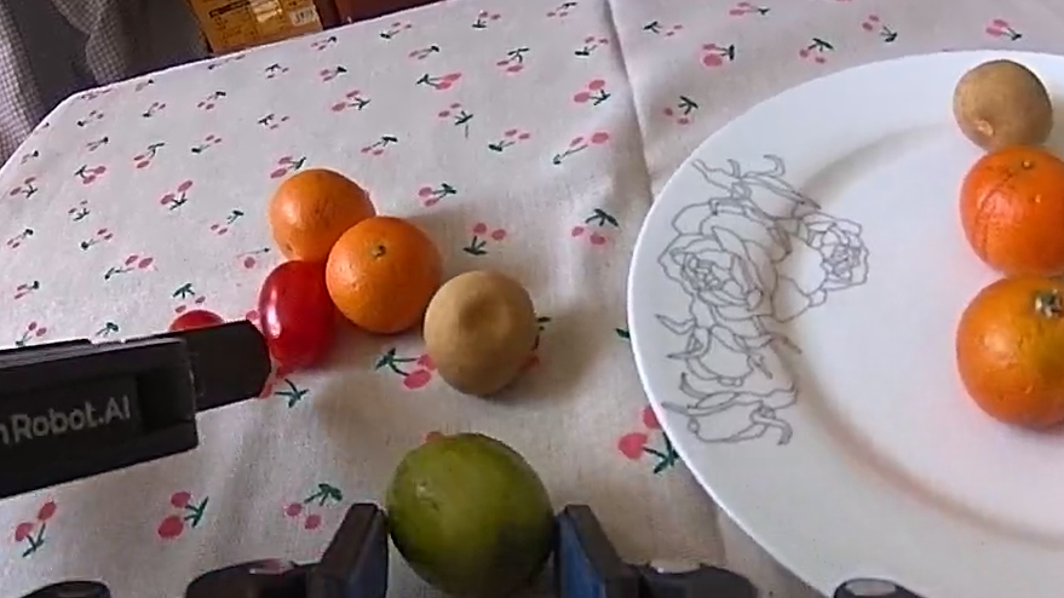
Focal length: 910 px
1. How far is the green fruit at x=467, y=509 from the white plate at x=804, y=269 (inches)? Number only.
4.5
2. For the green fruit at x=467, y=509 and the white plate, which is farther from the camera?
white plate
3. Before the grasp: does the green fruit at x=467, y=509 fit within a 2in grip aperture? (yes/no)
yes
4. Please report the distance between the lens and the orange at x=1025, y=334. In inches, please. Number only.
5.7
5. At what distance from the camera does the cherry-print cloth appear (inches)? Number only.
11.8
